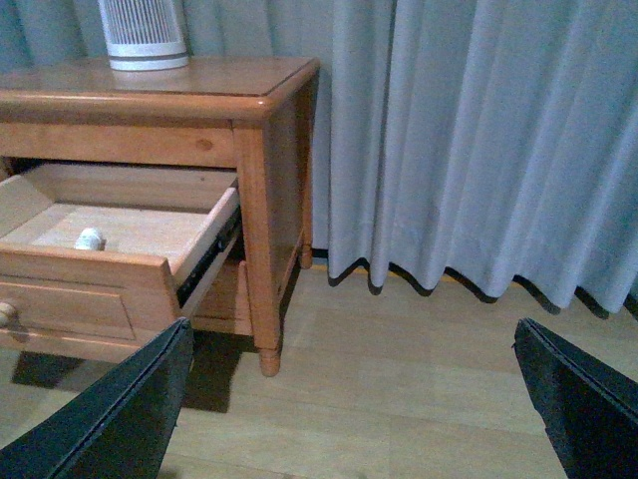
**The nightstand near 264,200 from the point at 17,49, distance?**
It comes to 733 mm.

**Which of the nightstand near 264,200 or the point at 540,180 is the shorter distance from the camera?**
Going with the nightstand near 264,200.

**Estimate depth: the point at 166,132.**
Around 496 mm.

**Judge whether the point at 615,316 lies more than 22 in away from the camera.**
Yep.

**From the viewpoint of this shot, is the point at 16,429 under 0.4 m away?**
Nope.

